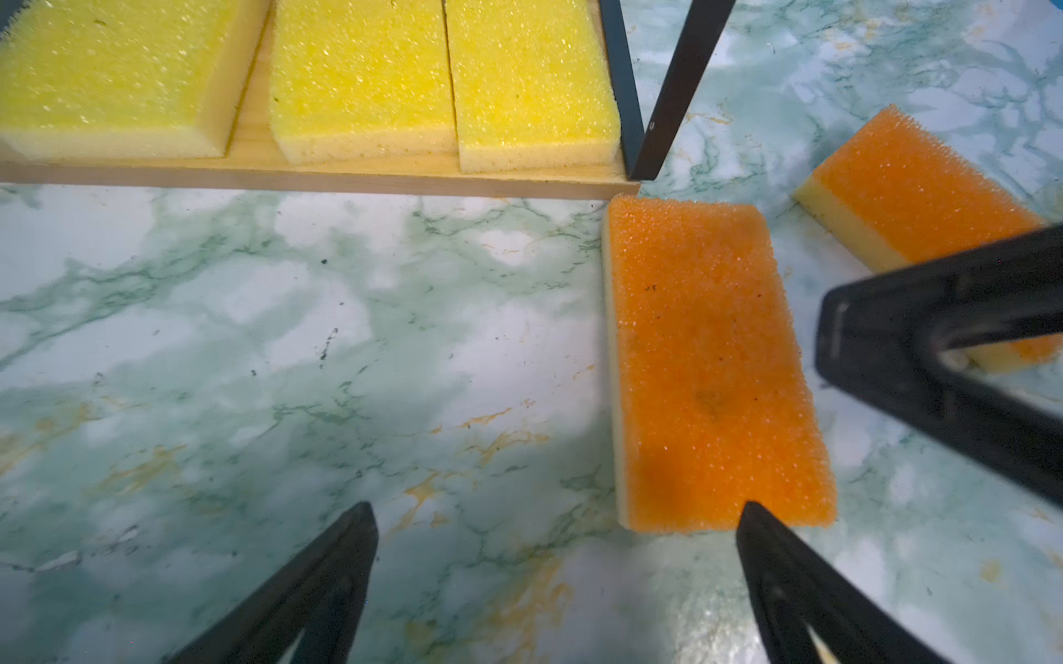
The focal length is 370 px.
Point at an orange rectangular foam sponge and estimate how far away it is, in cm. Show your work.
Position in the image: (717, 444)
Endpoints: (710, 204), (728, 528)
Span in pixels = sqrt((728 - 710)**2 + (528 - 204)**2) = 324 px
Actual span ~ 11.3 cm
Depth = focal length * actual span / span in pixels = 370 * 11.3 / 324 = 12.9 cm
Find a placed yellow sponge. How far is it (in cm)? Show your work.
Position in the image: (360, 77)
Endpoints: (271, 83), (449, 70)
Span in pixels = sqrt((449 - 271)**2 + (83 - 70)**2) = 178 px
Actual span ~ 6.8 cm
Depth = focal length * actual span / span in pixels = 370 * 6.8 / 178 = 14.1 cm
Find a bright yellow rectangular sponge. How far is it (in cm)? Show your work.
Position in the image: (533, 91)
Endpoints: (454, 87), (608, 74)
Span in pixels = sqrt((608 - 454)**2 + (87 - 74)**2) = 155 px
Actual span ~ 6.7 cm
Depth = focal length * actual span / span in pixels = 370 * 6.7 / 155 = 16.0 cm
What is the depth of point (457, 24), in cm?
16.7
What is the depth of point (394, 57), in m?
0.16
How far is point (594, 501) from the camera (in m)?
0.13
